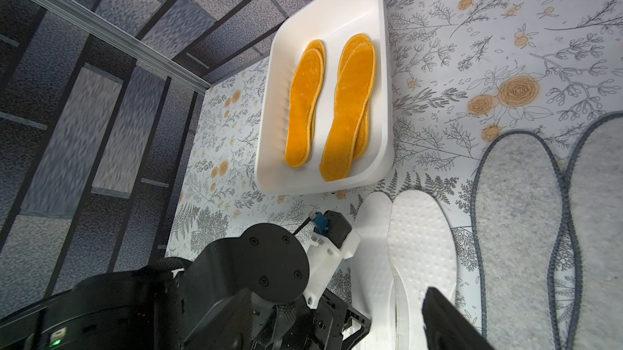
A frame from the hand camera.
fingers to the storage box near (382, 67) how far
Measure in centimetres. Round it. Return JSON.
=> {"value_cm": 29}
